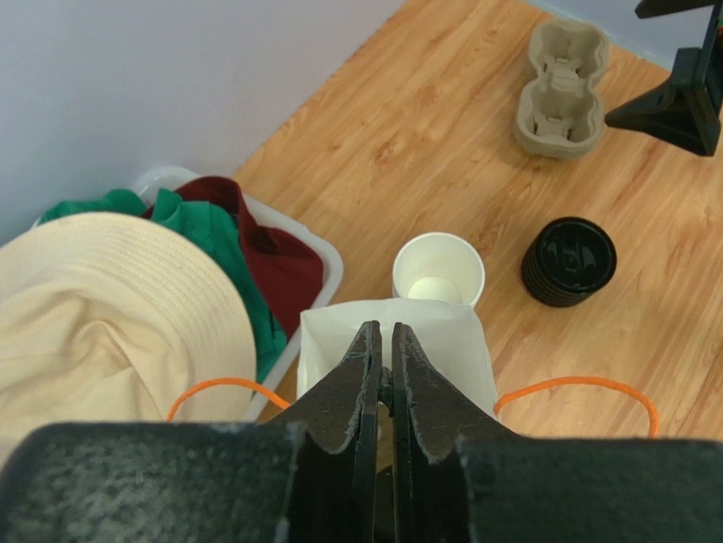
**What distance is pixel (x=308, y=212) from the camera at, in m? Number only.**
0.657

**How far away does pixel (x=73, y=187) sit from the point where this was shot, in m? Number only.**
0.502

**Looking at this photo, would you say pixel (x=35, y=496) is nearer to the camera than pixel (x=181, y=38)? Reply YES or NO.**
YES

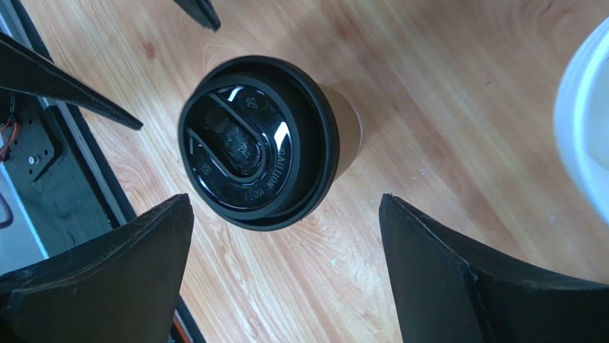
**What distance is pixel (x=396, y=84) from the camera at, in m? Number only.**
0.251

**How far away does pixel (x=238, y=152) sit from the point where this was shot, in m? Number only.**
0.182

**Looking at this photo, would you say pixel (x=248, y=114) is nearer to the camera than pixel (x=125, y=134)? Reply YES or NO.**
YES

